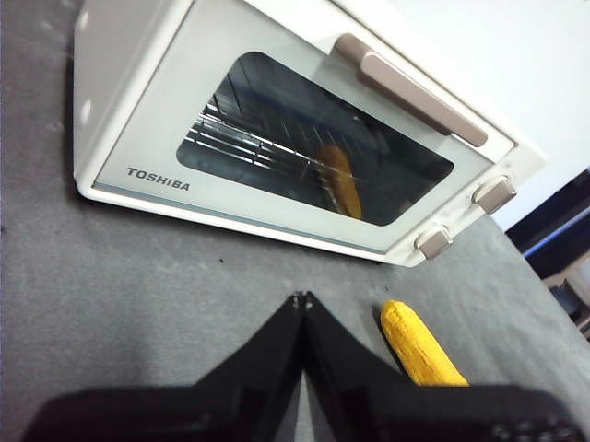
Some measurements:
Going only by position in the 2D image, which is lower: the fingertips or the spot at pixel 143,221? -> The fingertips.
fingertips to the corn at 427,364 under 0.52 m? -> Yes.
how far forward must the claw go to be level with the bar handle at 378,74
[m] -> 0.13 m.
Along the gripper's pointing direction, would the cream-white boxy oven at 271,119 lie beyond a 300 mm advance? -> No.
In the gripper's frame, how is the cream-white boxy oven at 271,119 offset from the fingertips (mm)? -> 20 mm to the left, 40 mm up and 160 mm forward.
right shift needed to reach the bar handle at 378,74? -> Yes.
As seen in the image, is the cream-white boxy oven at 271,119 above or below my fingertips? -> Above.
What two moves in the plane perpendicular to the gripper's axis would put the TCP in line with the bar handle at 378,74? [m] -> 0.04 m to the right and 0.07 m up.
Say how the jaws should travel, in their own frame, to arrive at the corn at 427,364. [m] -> 0.11 m to the right, 0.17 m down and 0.19 m forward.
